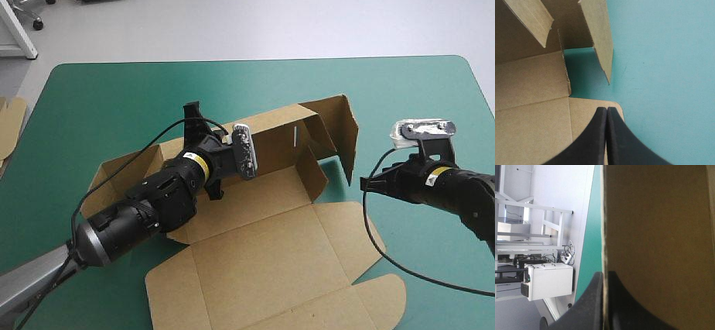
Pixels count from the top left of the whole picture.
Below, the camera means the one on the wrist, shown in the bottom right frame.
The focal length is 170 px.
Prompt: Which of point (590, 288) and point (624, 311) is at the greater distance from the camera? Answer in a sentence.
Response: Point (590, 288) is the more distant one.

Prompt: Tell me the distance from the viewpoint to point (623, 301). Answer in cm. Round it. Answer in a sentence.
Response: Its depth is about 8cm.

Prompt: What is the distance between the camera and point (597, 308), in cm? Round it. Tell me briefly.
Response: 7cm.

